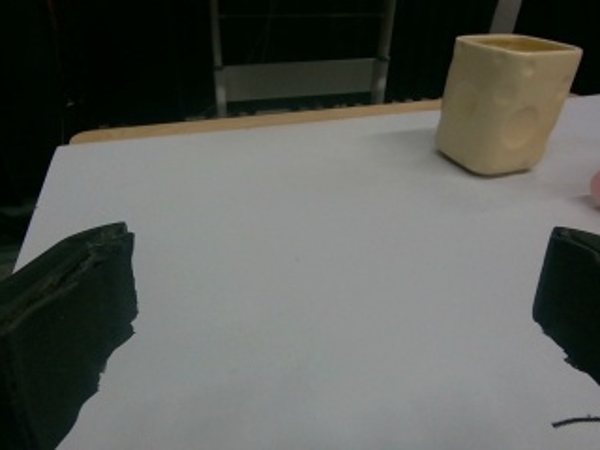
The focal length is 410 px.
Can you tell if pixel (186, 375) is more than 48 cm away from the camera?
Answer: no
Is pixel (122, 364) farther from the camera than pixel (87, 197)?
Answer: no
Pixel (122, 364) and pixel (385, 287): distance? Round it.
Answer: 15 cm
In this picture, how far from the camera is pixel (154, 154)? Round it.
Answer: 40 cm
